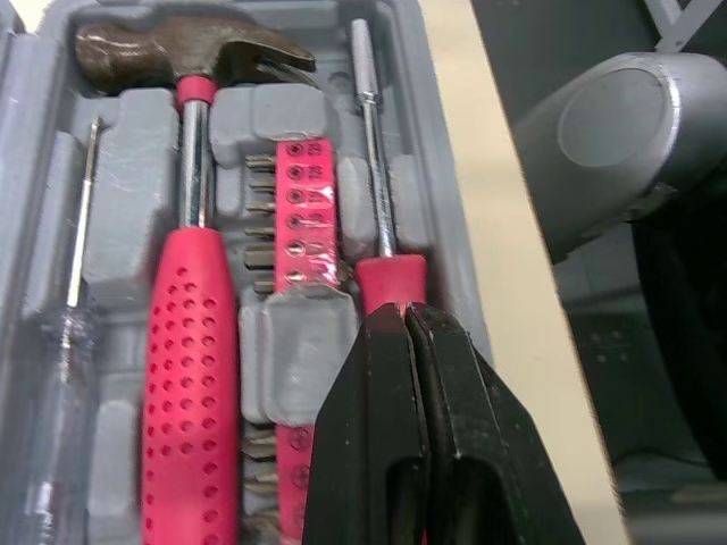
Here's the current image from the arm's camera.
(1) pixel (425,274) further than 5 cm from cam
Solution: Yes.
(2) Can you tell how far the screwdriver seen at (379,192) is from the camera, in cm? No need to be exact. Reply in plain English.
Solution: 13 cm or so.
(3) depth from camera for pixel (674,132)
Report lengths in cm. No need to be exact. Reply in plain English.
Solution: It's 22 cm away.
(4) Depth estimate for the tool case seen at (439,169), please. Report lengths in cm. No need to be exact. Reply in plain English.
Solution: Depth: 13 cm.
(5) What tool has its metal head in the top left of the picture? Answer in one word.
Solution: Hammer
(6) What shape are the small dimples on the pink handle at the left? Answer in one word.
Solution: Round
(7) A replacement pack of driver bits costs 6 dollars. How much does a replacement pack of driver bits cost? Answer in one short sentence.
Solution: It costs 6 dollars.
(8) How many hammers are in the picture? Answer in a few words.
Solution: Just one hammer.
